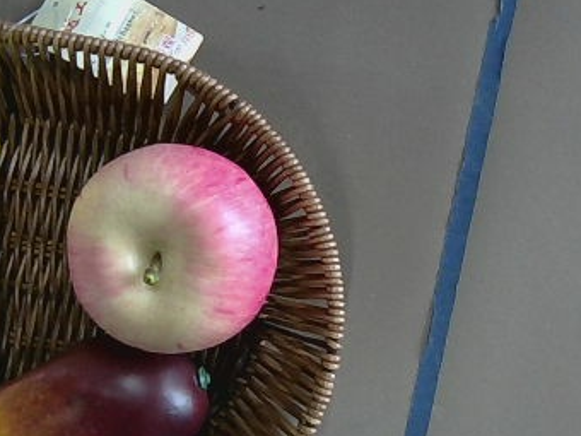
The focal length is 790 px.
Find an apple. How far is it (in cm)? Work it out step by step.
Location: (173, 228)
Edges: (67, 248), (277, 248)
Size in pixels = 277 - 67 = 210 px
Physical size ≈ 7.7 cm
Distance = focal length · physical size / size in pixels = 790 · 7.7 / 210 = 29.0 cm
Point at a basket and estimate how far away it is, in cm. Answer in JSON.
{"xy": [70, 100], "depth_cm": 34.5}
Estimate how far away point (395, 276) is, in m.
0.367
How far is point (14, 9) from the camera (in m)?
0.366
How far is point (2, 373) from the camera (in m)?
0.361
